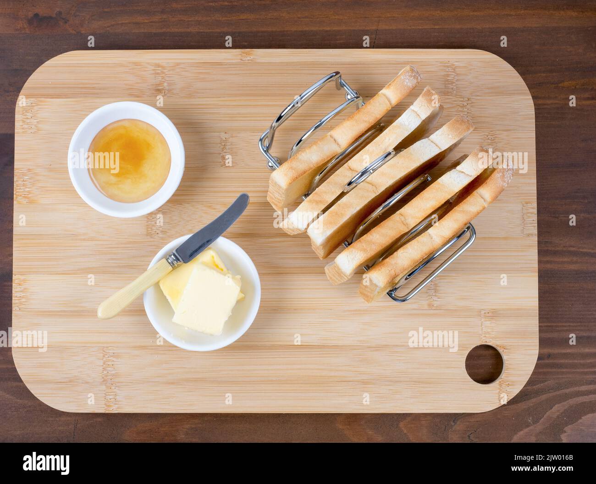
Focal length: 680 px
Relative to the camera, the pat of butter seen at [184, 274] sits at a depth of 18 inches.
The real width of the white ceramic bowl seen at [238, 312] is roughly 3 inches.
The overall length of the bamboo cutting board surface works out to 15 inches.
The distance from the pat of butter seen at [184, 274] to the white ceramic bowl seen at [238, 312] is 2 inches.
